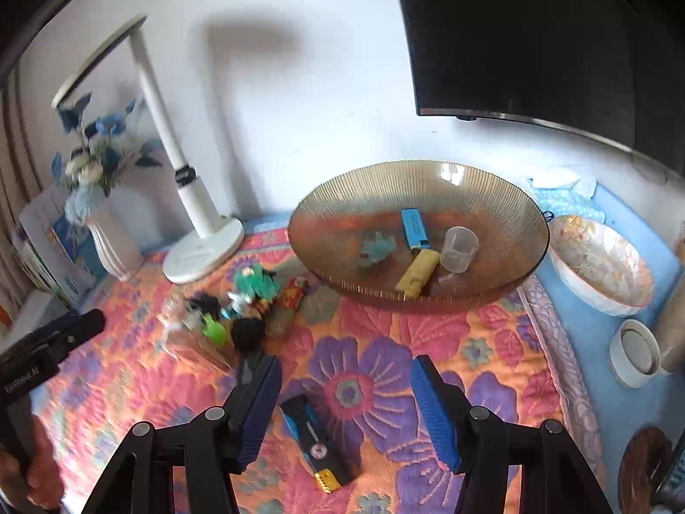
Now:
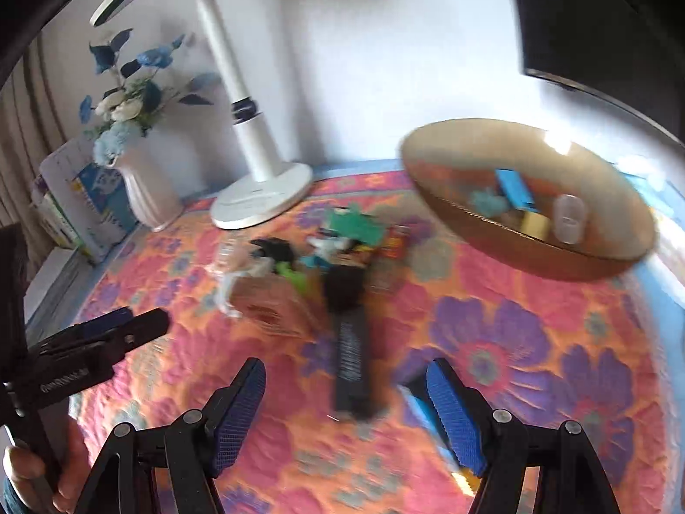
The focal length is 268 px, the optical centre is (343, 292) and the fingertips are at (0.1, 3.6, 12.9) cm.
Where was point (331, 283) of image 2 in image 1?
[234, 332]
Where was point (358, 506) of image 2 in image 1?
[251, 494]
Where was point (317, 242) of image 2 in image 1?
[234, 296]
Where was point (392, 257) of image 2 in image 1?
[288, 306]
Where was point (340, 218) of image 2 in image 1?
[244, 278]
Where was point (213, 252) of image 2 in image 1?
[162, 304]
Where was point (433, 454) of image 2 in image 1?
[303, 458]
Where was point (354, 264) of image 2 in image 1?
[254, 315]
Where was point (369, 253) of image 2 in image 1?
[268, 305]
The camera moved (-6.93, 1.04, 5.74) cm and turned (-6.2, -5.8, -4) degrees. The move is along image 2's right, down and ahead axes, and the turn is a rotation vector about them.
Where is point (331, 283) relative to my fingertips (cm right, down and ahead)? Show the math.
Match in image 1: (234, 332)
Lens distortion: too large to triangulate
Estimated depth ≈ 19.1 cm
Right of the camera = (x − centre x) × depth / focal length = (331 − 343) × 19.1 / 268 = -0.9 cm
Down from the camera = (y − centre y) × depth / focal length = (283 − 292) × 19.1 / 268 = -0.6 cm
From the fingertips = (right, down, depth) − fingertips = (-0.9, -0.6, 19.1) − (0.1, 3.6, 12.9) = (-1.0, -4.2, 6.2) cm
Is that point where the fingertips would close? no
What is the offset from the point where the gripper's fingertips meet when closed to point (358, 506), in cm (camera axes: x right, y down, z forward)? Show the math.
Match in image 1: (251, 494)
Lens distortion: too large to triangulate
Estimated depth ≈ 11.1 cm
Right of the camera ≈ 0.8 cm
Down from the camera ≈ 11.6 cm
From the fingertips = (right, down, depth) − fingertips = (0.8, 11.6, 11.1) − (0.1, 3.6, 12.9) = (0.7, 8.0, -1.8) cm
Is that point where the fingertips would close? no
